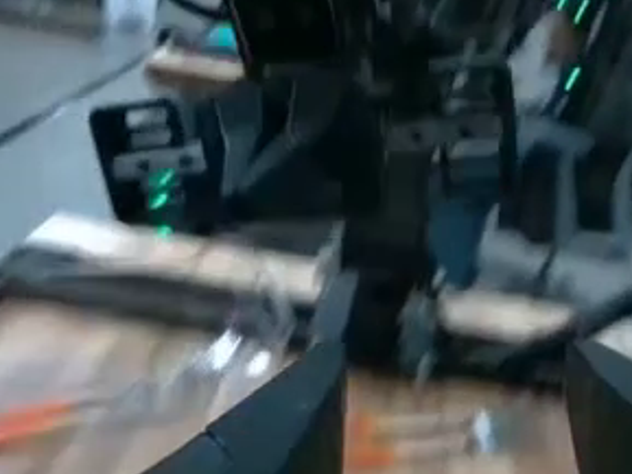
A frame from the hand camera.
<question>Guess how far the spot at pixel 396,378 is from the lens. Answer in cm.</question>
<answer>68.9 centimeters</answer>
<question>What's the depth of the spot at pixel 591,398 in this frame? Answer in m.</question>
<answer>0.090 meters</answer>
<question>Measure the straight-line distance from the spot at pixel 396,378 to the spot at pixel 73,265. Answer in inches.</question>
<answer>14.1 inches</answer>
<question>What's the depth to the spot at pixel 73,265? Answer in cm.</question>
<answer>77.1 centimeters</answer>
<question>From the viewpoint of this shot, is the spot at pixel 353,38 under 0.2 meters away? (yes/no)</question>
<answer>No</answer>
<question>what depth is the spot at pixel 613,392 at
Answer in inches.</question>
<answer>3.3 inches</answer>
